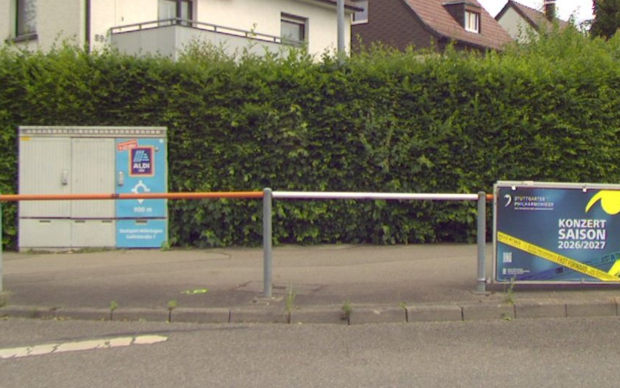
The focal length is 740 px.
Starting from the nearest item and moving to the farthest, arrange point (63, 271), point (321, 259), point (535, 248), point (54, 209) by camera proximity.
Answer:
point (535, 248)
point (63, 271)
point (321, 259)
point (54, 209)

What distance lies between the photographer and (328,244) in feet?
33.5

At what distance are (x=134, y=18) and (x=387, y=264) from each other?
12474 millimetres

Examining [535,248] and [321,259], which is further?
[321,259]

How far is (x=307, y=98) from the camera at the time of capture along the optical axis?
33.8 ft

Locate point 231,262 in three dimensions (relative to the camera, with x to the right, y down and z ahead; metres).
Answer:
(-0.93, 0.77, 8.76)

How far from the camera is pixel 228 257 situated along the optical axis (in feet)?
29.9

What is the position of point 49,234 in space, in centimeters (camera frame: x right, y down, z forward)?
(-353, 52, 1009)

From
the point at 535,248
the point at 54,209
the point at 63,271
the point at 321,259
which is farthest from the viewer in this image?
the point at 54,209

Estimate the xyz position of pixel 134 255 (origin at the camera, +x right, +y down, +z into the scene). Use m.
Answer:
(-2.21, 0.73, 9.37)

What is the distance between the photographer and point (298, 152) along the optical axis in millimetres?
10255

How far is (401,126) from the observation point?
10270 mm

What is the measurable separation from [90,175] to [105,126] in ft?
2.18

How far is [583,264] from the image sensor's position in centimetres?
723

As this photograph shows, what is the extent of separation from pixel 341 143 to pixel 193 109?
210 centimetres

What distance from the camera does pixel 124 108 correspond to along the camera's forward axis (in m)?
10.1

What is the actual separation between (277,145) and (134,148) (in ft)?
6.42

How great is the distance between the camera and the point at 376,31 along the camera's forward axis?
105 feet

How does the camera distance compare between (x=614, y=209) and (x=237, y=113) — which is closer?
(x=614, y=209)

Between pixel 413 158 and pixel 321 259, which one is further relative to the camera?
pixel 413 158

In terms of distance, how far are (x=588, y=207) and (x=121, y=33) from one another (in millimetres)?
13323

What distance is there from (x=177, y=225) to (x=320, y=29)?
1515 centimetres

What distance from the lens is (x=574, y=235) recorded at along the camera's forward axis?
284 inches
